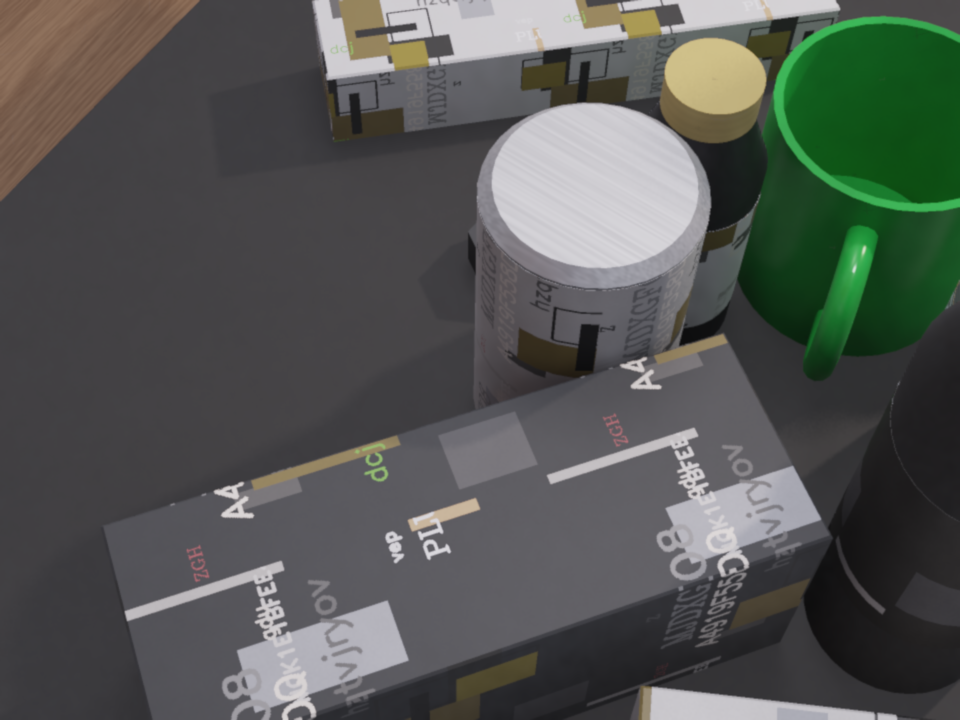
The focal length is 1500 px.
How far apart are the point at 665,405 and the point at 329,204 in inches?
7.49

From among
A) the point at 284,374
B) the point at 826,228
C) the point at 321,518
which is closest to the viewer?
the point at 321,518

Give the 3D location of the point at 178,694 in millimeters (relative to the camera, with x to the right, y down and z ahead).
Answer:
(-77, 86, 384)

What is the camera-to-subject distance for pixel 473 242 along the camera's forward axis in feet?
1.765

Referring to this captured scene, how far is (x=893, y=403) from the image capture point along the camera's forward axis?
0.390m

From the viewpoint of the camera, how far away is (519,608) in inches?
15.63

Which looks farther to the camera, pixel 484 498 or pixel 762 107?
pixel 762 107

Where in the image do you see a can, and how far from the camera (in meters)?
[582, 247], 0.408 meters

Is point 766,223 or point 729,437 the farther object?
point 766,223

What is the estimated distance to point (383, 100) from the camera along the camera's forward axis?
0.567m

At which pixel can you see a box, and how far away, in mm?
[482, 559], 404 mm

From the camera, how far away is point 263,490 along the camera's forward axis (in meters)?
0.414

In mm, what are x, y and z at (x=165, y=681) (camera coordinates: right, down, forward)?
(-81, 83, 385)

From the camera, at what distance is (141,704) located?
0.465 metres

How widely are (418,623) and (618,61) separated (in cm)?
26.6

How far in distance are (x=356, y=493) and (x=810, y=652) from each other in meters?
0.163

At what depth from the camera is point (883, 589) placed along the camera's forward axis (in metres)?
0.422

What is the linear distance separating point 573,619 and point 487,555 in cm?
2.9

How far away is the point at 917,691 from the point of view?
0.468 m
